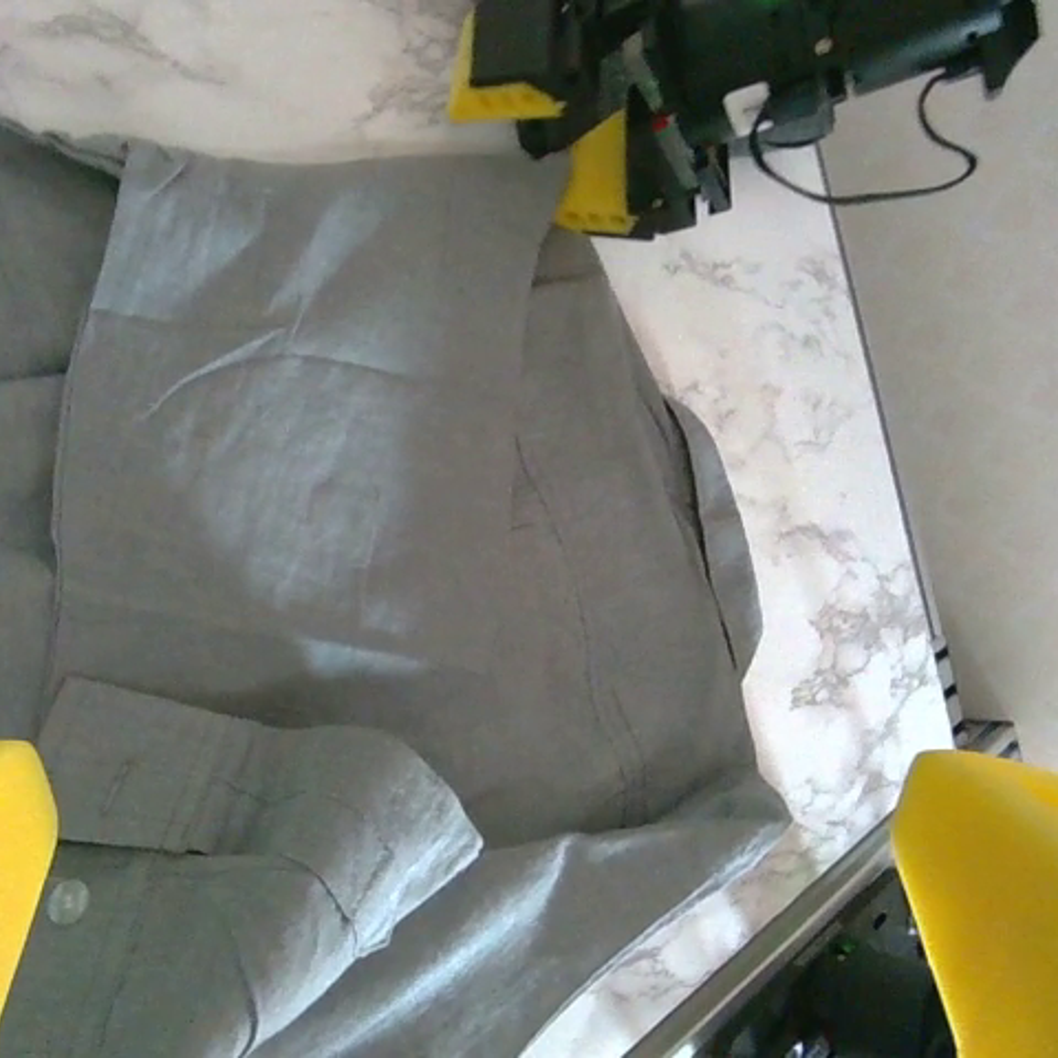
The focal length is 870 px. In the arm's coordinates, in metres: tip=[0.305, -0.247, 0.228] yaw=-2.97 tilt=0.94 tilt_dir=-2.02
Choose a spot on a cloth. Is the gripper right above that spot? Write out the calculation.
Cloth: pixel (314, 441)
Spot straight below the gripper: (39, 725)
Gap right in the picture ≈ 0.086 m
Gap up in the picture ≈ 0.106 m
Picture right, in the arm's axes = (cos(yaw), sin(yaw)) = (cos(-2.97), sin(-2.97)) = (-0.985, -0.171)
Picture up, in the arm's axes = (-sin(yaw), cos(yaw)) = (0.171, -0.985)
Move = gap right * picture right + gap up * picture up = 0.086 * (-0.985, -0.171) + 0.106 * (0.171, -0.985) = (-0.067, -0.119) m
New position = tip + move = (0.305, -0.247) + (-0.067, -0.119) = (0.238, -0.366) m
Length of the move = sqrt((-0.067)^2 + (-0.119)^2) = 0.137 m
Lined up (within 0.02 m)? 0.137 >= 0.02, so no
